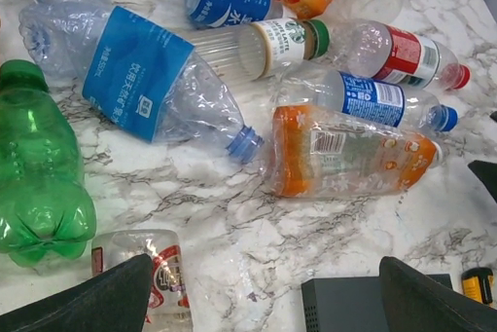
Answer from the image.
**How far should you strafe to line up with the green bottle at pixel (40, 211) in inches? Round it.**
5 inches to the left

**Please tell me the depth of the green bottle at pixel (40, 211) as seen from the camera. (Unit: inches) Round it.**
~9 inches

